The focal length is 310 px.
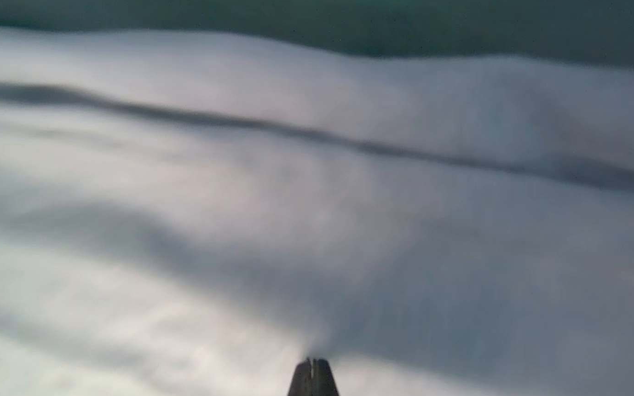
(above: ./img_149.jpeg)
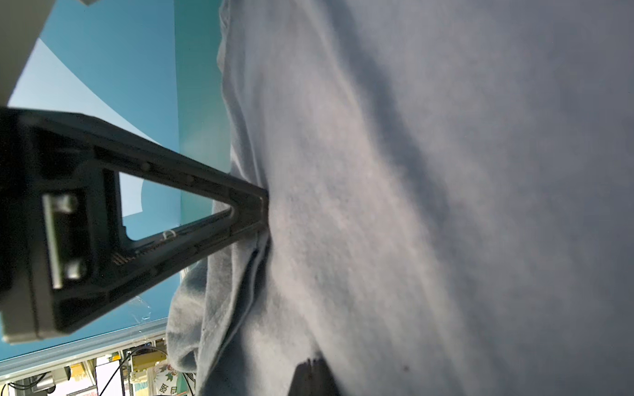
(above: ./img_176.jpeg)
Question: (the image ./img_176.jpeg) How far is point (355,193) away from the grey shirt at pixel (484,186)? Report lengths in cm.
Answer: About 2.8 cm, straight-line.

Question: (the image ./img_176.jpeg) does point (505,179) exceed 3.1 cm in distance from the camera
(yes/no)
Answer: Yes

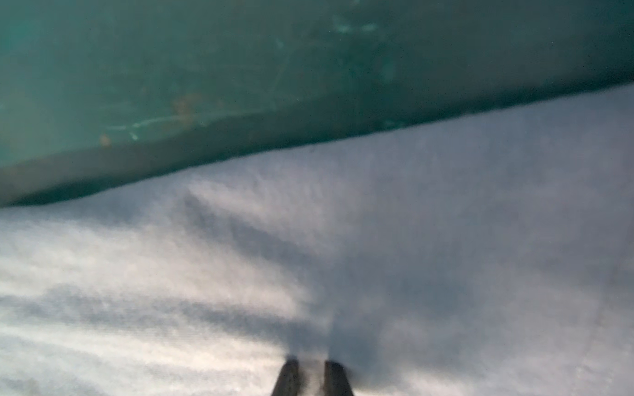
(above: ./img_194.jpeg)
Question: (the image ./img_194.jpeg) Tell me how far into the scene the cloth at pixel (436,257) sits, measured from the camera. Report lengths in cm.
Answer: Estimated at 7.2 cm.

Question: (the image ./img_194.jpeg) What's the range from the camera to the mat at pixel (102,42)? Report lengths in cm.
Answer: Close to 6.6 cm.

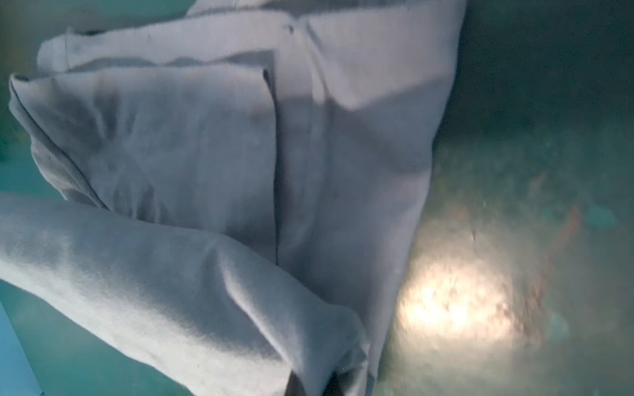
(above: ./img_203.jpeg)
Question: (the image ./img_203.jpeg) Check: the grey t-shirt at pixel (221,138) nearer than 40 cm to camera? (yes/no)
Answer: Yes

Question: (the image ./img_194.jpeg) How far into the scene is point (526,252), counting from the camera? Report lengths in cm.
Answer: It's 7.0 cm away.

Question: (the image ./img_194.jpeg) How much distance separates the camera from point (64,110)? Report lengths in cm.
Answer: It's about 7.3 cm away.

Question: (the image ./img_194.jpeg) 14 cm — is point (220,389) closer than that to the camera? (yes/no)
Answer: Yes

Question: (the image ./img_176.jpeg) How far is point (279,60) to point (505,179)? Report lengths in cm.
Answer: Just about 7.0 cm.

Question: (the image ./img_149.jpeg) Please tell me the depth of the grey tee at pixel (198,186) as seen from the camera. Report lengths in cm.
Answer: Around 8.3 cm.

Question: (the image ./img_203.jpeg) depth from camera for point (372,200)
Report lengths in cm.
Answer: The camera is 14.4 cm from point (372,200).

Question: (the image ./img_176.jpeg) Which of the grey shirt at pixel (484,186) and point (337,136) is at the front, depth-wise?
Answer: Closer: the grey shirt at pixel (484,186)

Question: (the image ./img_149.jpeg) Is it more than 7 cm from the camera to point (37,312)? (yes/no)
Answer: Yes

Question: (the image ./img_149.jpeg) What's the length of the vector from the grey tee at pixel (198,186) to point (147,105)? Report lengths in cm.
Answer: Roughly 2.2 cm.

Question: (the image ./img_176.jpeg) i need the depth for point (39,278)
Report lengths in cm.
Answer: It's roughly 7.5 cm from the lens.

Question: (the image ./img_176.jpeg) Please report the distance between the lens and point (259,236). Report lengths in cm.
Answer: Estimated at 11.6 cm.

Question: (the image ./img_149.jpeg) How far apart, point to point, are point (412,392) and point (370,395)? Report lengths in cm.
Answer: Just about 1.3 cm.

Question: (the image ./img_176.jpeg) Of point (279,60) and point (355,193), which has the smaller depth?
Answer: Point (355,193), I think.

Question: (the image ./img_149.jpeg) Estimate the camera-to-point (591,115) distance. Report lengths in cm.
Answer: 6.3 cm, roughly.

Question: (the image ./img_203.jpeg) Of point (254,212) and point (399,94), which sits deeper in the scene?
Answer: I think point (254,212).

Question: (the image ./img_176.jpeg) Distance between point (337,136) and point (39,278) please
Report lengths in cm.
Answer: They're about 8.2 cm apart.

